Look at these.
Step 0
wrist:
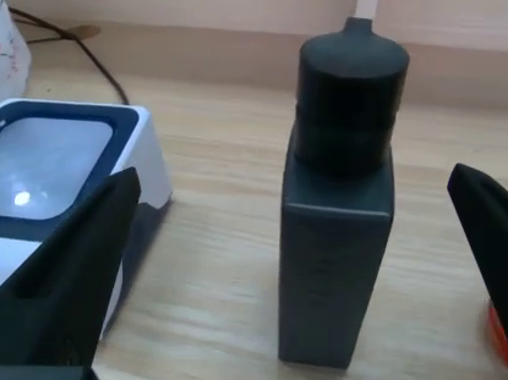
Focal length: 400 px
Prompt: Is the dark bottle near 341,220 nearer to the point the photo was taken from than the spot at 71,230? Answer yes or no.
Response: no

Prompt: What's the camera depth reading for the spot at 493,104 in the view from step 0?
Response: 13.8 inches

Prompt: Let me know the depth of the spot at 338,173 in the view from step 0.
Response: 5.1 inches

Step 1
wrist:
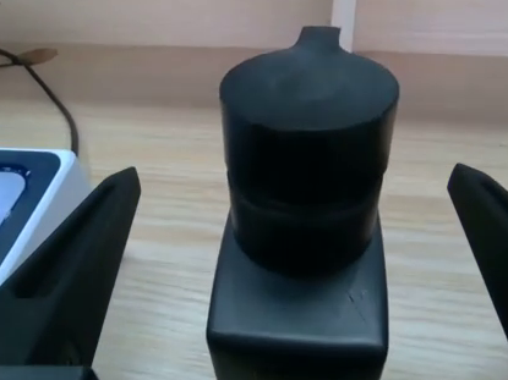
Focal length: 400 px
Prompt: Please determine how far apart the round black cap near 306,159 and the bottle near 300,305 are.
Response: 1.2 inches

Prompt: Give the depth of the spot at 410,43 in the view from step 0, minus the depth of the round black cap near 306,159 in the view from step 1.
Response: 14.7 inches

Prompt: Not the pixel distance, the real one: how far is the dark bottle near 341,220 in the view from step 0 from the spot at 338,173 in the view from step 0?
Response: 0.6 inches

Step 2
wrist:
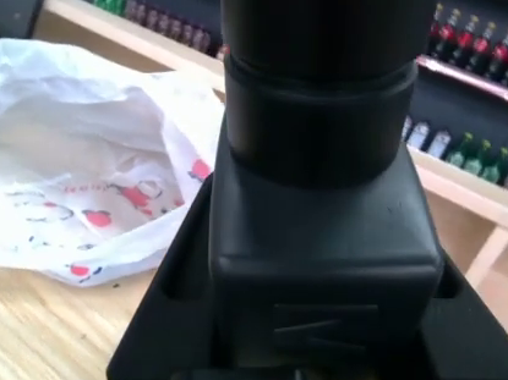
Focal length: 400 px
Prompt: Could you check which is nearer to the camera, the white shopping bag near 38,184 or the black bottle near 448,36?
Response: the white shopping bag

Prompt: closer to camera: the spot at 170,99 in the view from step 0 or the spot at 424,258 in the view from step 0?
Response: the spot at 424,258 in the view from step 0

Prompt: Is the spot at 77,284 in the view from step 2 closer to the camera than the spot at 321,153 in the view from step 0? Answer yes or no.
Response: no

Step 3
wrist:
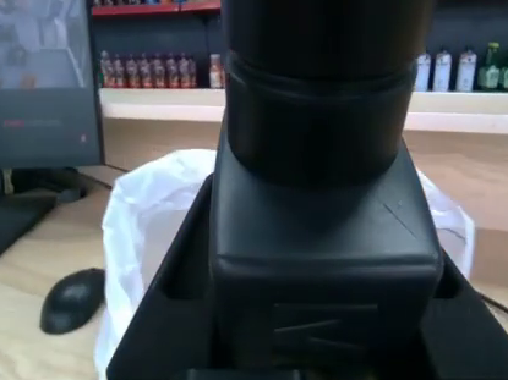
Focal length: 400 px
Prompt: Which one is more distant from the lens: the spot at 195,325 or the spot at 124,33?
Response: the spot at 124,33

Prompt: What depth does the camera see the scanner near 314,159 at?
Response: 2.6 inches

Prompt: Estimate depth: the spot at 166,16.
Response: 81.2 inches

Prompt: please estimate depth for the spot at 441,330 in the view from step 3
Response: 2.8 inches

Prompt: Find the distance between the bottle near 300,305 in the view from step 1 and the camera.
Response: 3.1 inches

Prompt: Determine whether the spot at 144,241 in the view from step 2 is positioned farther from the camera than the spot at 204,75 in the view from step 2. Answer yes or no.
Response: no

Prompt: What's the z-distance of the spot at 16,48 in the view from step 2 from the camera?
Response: 18.6 inches

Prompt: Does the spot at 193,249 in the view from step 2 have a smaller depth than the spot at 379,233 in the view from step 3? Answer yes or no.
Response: no

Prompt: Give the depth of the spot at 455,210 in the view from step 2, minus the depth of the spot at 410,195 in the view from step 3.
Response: 16.9 inches

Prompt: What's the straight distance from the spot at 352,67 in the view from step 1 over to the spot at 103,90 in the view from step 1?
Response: 14.5 inches

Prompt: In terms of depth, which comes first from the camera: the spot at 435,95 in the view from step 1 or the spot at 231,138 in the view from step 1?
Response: the spot at 231,138 in the view from step 1

